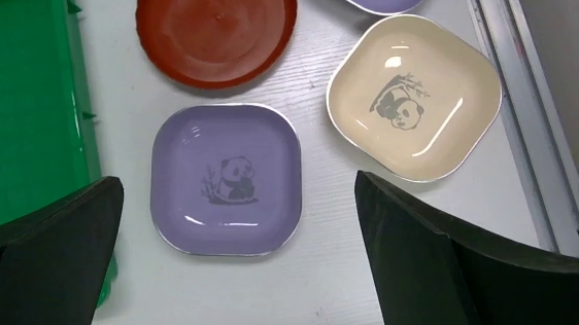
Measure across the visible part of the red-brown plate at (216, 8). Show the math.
True size ≈ 17.2 cm
Opposite edges: (136, 11), (296, 11)
Apparent size = 296 − 136 = 160 px
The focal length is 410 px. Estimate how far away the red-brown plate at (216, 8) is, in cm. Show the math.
Distance = focal length × true size / apparent size = 410 × 17.2 / 160 = 44.1 cm
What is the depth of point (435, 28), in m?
0.396
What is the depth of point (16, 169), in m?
0.435
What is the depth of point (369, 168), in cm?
40.7
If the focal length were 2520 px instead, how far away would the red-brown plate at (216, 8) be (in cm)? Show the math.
Distance = focal length × true size / apparent size = 2520 × 17.2 / 160 = 270.9 cm
